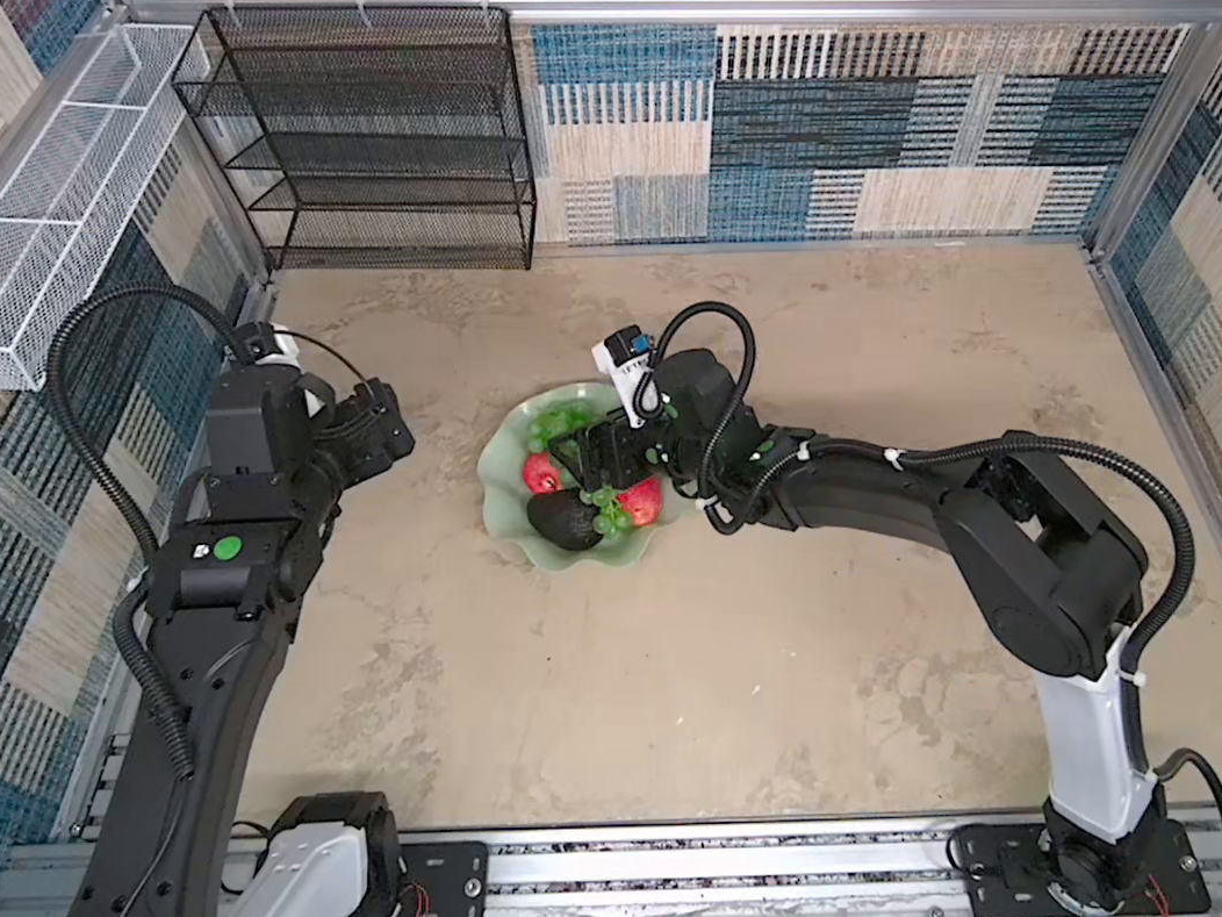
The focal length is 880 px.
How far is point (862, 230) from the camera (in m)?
1.27
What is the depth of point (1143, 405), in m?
1.06
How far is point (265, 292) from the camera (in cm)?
124.1
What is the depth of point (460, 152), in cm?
115.3
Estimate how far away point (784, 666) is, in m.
0.87
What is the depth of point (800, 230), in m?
1.26
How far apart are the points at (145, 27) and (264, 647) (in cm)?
75.9
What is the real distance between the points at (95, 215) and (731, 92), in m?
0.69
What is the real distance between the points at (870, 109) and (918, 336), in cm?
29.5
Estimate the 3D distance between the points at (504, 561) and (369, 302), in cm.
43.2
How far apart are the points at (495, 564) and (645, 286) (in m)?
0.43
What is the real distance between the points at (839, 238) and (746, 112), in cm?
26.4
